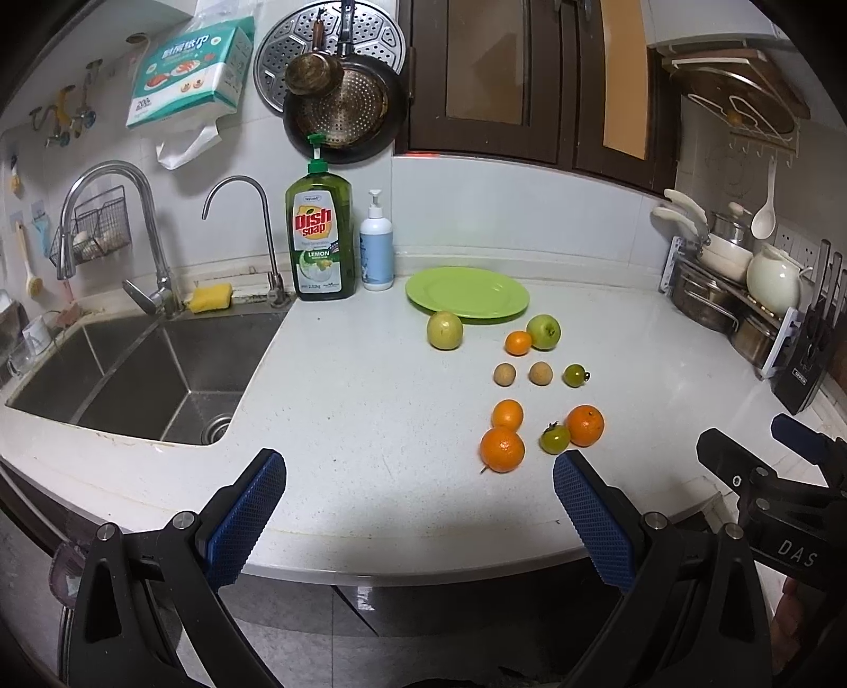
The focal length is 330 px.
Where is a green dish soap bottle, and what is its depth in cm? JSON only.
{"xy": [318, 216], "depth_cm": 47.3}
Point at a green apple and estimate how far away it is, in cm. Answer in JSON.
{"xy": [545, 331], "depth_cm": 42.2}
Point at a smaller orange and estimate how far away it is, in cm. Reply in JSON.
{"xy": [519, 342], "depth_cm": 42.0}
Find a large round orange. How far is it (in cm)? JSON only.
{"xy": [586, 424], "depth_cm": 28.6}
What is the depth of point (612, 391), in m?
0.37
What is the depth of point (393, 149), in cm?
55.1
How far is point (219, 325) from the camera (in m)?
0.57
